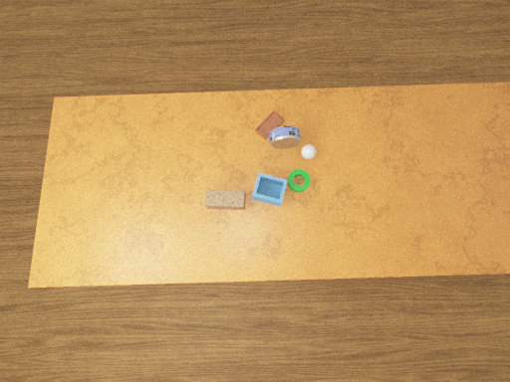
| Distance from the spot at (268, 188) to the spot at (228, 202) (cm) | 12 |
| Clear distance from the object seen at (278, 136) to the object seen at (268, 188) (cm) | 9 |
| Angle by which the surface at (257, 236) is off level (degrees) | 0 |
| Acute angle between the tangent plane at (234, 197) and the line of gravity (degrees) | 90 |
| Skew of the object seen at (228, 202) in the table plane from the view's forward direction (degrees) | 85 |
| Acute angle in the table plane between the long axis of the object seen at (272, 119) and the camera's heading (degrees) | 46 |
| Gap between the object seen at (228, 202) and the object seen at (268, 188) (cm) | 2 |
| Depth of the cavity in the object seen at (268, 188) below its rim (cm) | 4 |
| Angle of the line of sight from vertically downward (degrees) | 13 |
